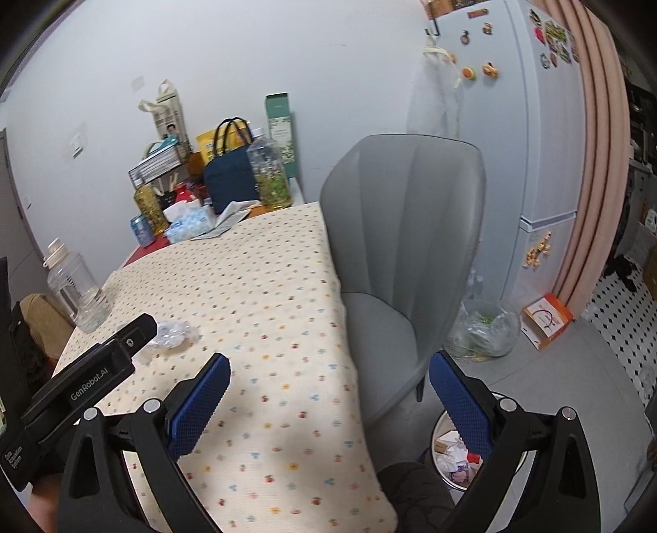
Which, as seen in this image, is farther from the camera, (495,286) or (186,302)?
(495,286)

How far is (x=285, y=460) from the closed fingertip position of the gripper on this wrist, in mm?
143

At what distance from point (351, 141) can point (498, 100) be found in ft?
2.13

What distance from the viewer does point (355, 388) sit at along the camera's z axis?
10.52 inches

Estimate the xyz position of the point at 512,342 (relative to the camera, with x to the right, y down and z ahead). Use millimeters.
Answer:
(739, 248, 793)

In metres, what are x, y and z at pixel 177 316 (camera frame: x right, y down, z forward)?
(-0.259, 0.062, 0.376)

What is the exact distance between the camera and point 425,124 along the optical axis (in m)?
0.91

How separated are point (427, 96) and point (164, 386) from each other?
1295 mm

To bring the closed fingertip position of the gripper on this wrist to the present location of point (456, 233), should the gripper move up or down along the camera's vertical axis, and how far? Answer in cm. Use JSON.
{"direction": "up", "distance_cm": 12.2}

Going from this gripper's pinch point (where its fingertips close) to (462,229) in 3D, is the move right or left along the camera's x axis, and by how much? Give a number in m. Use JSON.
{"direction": "right", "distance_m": 0.232}

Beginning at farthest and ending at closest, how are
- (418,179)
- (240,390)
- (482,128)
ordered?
(482,128)
(418,179)
(240,390)

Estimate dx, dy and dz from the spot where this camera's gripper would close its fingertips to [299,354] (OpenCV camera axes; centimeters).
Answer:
(-3.5, 4.8, 15.2)

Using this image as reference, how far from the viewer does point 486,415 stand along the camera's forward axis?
0.199ft

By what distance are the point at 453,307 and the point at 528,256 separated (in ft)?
2.13

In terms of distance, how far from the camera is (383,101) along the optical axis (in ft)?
2.87

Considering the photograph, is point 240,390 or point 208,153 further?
point 208,153

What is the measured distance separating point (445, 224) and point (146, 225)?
90.5 cm

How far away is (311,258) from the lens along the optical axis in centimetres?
44.0

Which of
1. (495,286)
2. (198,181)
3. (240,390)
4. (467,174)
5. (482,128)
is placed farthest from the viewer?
(495,286)

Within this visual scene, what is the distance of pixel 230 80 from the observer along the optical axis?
72.7cm

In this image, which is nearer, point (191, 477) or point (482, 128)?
point (191, 477)

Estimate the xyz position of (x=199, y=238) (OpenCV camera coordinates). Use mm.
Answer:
(-354, -118, 621)

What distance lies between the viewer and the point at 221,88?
2.430ft

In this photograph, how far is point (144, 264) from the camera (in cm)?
59.0

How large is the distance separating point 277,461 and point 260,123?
1.09 metres

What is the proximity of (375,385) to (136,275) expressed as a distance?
27.19 inches

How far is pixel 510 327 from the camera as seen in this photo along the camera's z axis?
0.77 meters
